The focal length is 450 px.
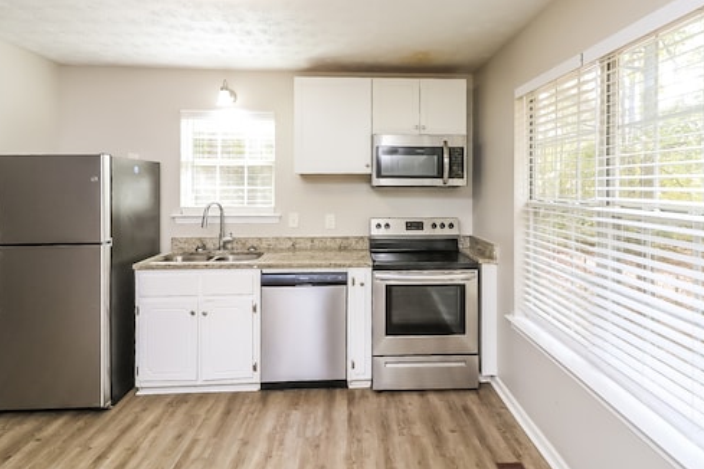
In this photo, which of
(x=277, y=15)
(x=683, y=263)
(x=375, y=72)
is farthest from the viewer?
(x=375, y=72)

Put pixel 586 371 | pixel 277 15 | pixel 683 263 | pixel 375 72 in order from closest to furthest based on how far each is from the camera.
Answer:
pixel 683 263 < pixel 586 371 < pixel 277 15 < pixel 375 72

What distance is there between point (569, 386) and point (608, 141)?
3.80ft

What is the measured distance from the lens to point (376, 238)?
3768 millimetres

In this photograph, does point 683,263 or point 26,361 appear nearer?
point 683,263

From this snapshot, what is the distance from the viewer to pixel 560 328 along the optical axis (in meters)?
2.28

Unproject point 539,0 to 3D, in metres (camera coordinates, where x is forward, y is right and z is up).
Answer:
(2.22, 0.99, 1.23)

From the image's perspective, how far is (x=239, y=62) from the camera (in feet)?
11.4

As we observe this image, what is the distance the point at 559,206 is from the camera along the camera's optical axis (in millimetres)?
2248

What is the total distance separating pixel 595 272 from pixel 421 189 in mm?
2013

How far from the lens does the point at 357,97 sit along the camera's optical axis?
3.43m

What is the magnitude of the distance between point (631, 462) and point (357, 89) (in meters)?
2.85

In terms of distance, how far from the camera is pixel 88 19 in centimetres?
268

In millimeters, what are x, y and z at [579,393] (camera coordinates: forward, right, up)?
(1992, 1041, -724)

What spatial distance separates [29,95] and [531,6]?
3.49 meters

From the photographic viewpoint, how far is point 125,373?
326cm

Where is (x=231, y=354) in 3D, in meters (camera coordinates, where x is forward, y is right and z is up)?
(3.24, -0.83, -0.83)

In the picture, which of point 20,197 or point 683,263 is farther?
point 20,197

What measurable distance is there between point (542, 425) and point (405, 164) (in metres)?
1.99

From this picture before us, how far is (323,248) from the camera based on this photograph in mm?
3844

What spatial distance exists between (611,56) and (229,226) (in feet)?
9.97

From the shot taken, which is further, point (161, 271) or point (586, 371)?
point (161, 271)

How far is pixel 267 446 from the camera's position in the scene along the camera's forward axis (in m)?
2.57
